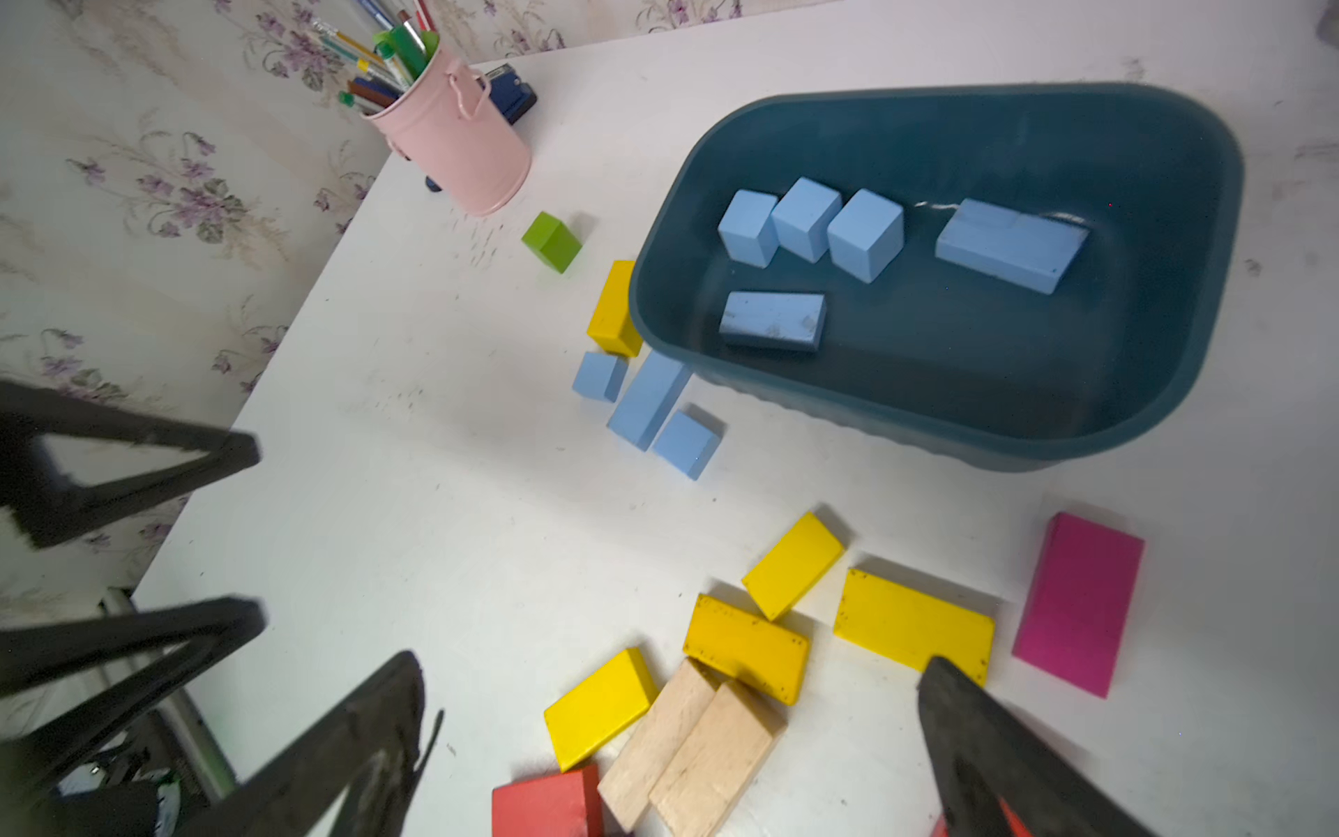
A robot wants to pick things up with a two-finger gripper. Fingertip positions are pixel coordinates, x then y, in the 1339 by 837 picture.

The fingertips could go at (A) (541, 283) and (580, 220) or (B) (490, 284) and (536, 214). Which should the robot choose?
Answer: A

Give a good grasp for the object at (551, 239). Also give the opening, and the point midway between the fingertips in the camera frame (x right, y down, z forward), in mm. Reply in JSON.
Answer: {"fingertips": [[552, 290], [559, 216]], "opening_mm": 77, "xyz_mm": [-103, -133, 407]}

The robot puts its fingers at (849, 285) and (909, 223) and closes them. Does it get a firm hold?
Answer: Yes

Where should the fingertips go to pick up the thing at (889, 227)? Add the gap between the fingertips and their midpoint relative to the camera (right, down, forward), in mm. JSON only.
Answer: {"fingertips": [[832, 301], [911, 199]], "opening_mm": 77, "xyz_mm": [121, -94, 286]}

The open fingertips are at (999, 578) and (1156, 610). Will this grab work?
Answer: Yes

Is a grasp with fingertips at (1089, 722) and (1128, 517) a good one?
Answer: No

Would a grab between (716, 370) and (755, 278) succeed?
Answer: No

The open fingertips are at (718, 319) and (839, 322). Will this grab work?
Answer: Yes

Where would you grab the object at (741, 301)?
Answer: [[763, 365], [784, 290]]

